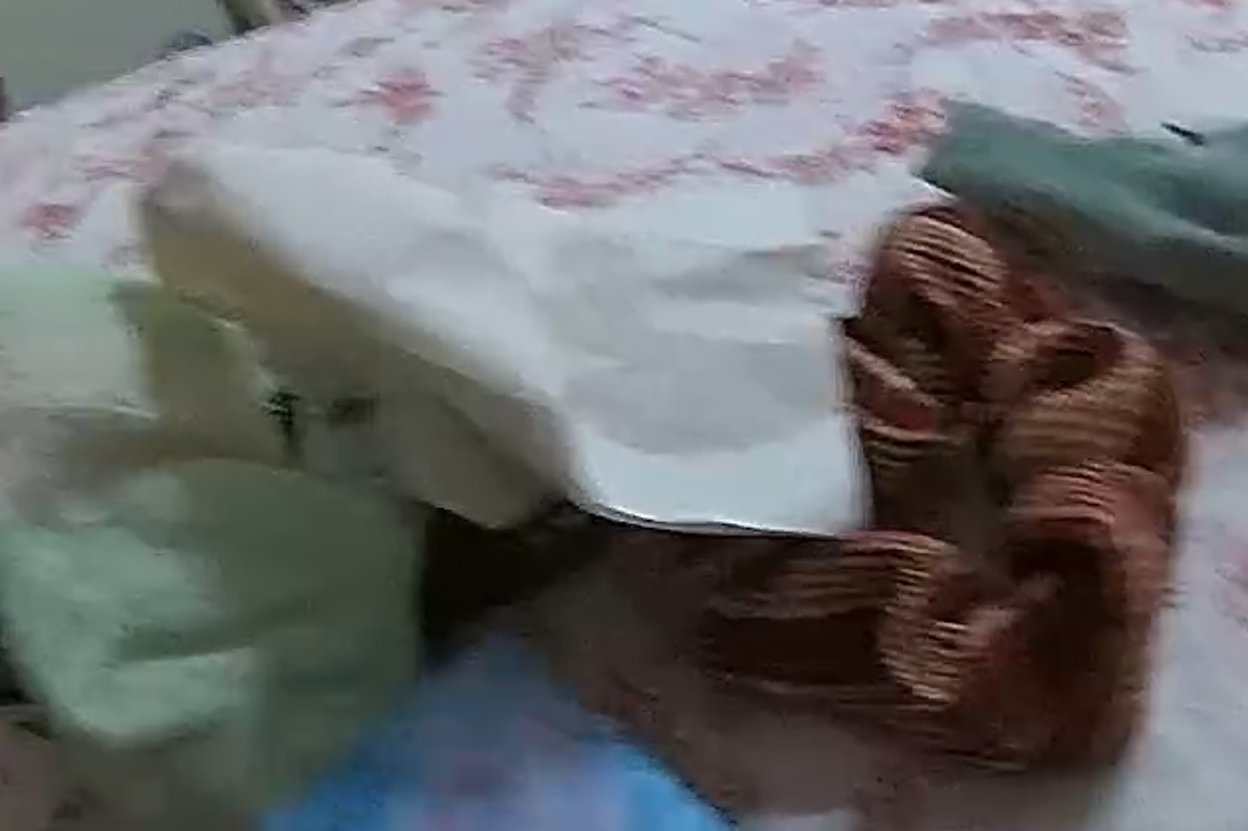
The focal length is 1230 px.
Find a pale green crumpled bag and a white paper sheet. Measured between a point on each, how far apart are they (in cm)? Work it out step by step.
Pale green crumpled bag: pixel (173, 556), depth ≈ 16.2 cm
White paper sheet: pixel (550, 338), depth ≈ 15.2 cm
Difference in the image plane ≈ 6.2 cm
Depth difference = 16.2 - 15.2 = 1.0 cm
Total distance = sqrt(difference in the image plane^2 + depth difference^2) = sqrt(6.2^2 + 1.0^2) = 6.3 cm
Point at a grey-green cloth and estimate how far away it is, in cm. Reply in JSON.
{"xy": [1225, 219], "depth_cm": 19.6}
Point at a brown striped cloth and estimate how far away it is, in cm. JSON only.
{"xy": [967, 516], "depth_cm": 16.7}
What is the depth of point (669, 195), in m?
0.28
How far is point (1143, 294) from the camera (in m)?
0.22
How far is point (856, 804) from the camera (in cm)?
16.6
